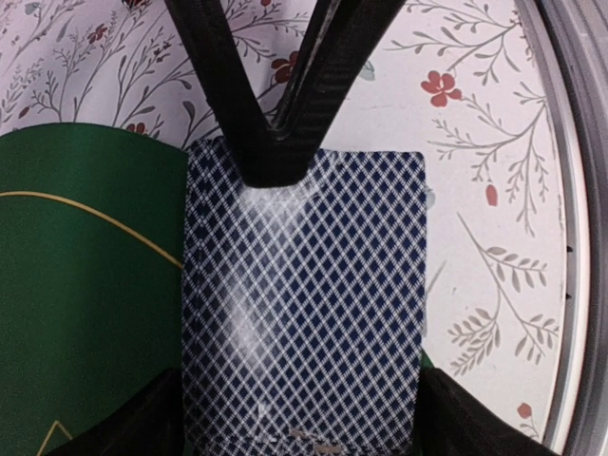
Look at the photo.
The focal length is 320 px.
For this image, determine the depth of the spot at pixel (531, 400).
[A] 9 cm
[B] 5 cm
[A] 9 cm
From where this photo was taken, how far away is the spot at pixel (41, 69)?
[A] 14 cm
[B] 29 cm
[A] 14 cm
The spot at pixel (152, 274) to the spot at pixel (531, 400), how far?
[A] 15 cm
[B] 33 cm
[A] 15 cm
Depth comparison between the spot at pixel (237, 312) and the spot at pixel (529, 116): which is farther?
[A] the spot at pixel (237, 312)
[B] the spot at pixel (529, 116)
[B] the spot at pixel (529, 116)
